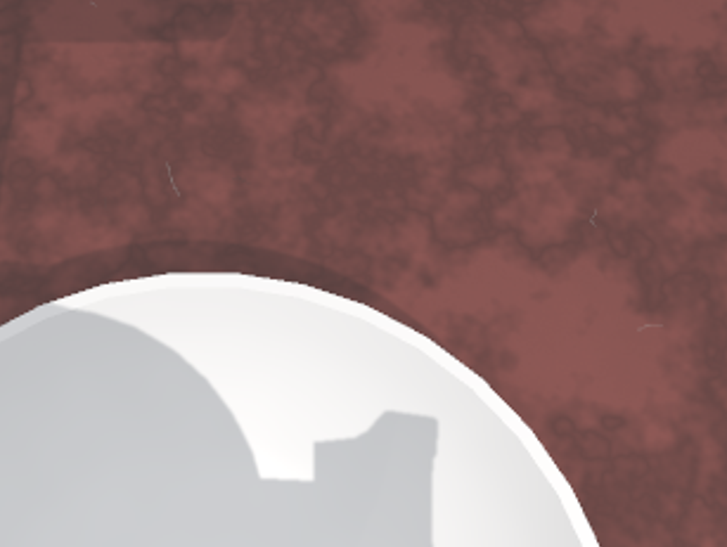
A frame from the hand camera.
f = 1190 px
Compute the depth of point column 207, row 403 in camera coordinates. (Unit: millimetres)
252

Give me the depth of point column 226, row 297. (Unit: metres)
0.240

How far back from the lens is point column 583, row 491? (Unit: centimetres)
27.0

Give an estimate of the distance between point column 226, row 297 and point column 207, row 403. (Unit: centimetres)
2.7

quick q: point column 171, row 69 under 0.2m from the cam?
no

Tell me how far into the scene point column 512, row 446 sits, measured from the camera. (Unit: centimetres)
23.5

